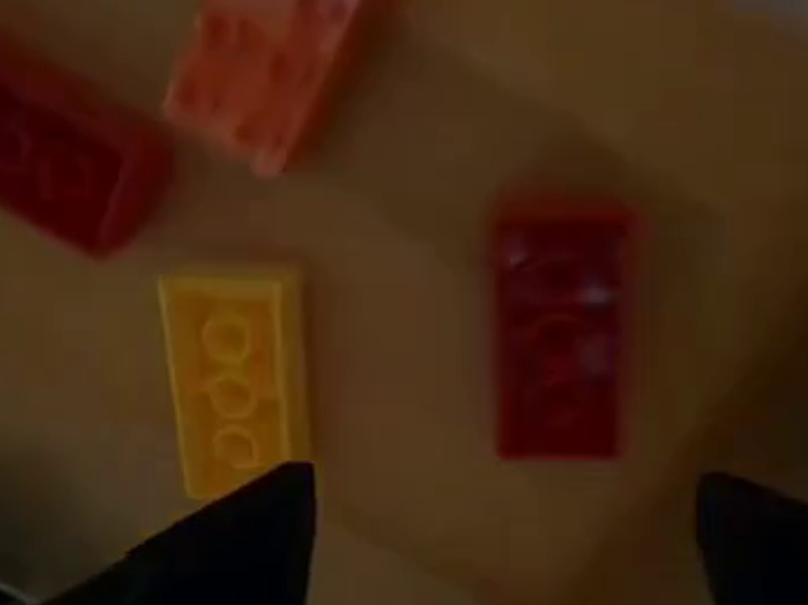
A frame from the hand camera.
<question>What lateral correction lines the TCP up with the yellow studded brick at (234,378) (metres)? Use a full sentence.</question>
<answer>The left/right gap between the gripper fingers and the yellow studded brick at (234,378) measures 0.066 metres left.</answer>
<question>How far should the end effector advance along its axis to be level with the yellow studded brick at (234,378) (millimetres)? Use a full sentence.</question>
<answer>To be level with the yellow studded brick at (234,378), the gripper must still advance 90 millimetres.</answer>
